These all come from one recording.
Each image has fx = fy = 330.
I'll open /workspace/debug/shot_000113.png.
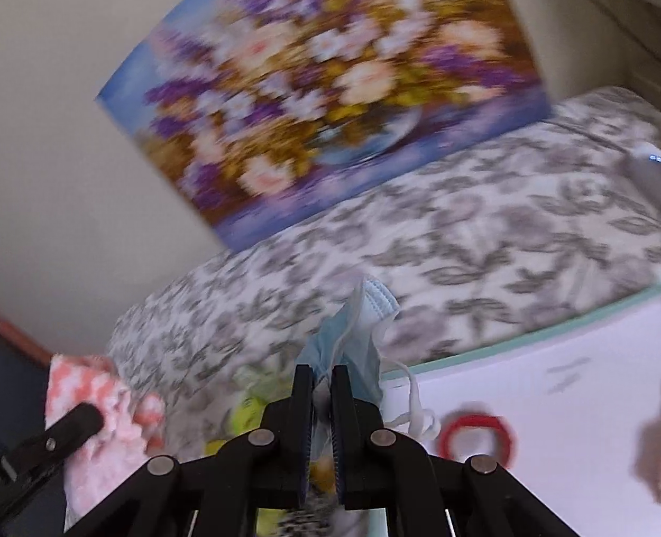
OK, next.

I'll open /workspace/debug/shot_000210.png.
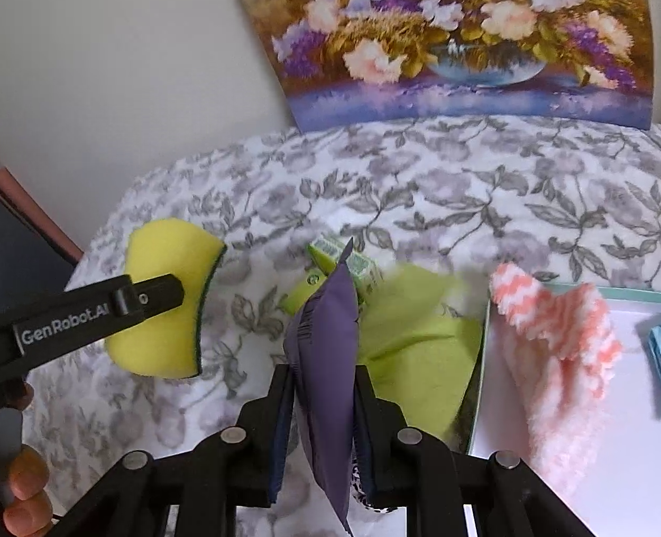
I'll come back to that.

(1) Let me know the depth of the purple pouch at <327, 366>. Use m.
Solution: 0.101
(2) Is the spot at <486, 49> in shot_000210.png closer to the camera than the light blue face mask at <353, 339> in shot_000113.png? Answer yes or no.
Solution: no
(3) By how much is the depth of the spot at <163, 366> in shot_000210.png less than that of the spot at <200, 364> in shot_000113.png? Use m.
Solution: 0.290
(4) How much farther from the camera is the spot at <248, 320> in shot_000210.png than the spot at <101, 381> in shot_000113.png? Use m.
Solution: 0.191
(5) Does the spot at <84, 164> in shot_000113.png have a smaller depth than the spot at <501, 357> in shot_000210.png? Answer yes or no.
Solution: no
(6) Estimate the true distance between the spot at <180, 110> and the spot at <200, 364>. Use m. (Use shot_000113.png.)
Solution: 0.388
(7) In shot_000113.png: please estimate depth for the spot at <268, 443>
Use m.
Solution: 0.073
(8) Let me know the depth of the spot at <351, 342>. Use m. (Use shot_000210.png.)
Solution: 0.106
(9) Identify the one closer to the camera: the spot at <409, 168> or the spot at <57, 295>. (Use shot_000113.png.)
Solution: spot at <409, 168>
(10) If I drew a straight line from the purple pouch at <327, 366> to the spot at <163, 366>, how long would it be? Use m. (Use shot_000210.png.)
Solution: 0.110
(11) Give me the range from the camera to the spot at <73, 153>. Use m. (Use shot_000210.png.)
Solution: 0.730
